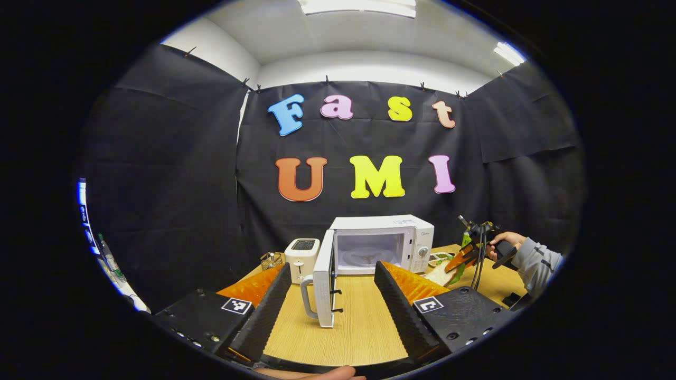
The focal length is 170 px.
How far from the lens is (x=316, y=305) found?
0.905ft

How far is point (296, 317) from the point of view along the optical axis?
0.340m

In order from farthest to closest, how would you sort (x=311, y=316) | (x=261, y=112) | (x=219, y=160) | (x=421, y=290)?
(x=261, y=112), (x=219, y=160), (x=311, y=316), (x=421, y=290)

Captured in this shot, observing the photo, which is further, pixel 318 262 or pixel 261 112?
pixel 261 112

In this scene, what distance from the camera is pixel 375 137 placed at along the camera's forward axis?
1.020 meters

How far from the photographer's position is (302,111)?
3.296ft

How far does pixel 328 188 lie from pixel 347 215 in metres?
0.216

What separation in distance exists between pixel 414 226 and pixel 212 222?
95.8cm

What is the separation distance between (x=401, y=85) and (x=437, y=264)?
1407 millimetres

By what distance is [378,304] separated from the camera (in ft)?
1.296

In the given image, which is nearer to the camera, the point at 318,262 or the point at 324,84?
the point at 318,262

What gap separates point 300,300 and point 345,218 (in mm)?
469

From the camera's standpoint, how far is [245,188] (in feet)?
3.023

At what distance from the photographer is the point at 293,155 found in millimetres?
994

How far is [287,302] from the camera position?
0.415 meters

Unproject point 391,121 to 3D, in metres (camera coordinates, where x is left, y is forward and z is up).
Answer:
(-0.380, 1.021, 0.558)

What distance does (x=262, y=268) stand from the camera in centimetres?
57.2

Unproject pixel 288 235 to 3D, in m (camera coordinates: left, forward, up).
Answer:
(0.282, 0.950, -0.288)

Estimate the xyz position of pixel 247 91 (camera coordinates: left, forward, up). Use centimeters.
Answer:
(68.5, 95.7, 89.5)

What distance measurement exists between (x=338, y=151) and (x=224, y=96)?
0.880 metres

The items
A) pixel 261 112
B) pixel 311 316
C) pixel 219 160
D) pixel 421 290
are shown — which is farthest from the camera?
pixel 261 112

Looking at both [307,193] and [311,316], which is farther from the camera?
[307,193]

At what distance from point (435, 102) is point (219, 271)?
198.7cm
